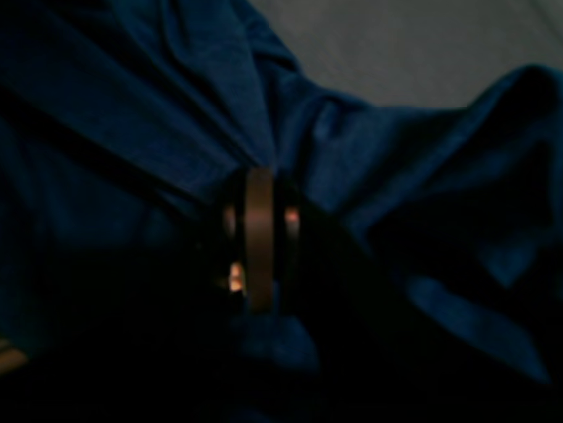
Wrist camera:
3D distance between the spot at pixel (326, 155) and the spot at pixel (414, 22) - 0.063 m
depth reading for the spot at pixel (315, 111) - 0.127 m
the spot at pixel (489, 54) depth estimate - 0.125 m
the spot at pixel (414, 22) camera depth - 0.133 m
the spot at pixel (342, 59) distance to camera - 0.141 m
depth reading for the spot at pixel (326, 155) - 0.126 m
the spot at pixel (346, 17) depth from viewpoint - 0.141 m
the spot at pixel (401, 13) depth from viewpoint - 0.134 m
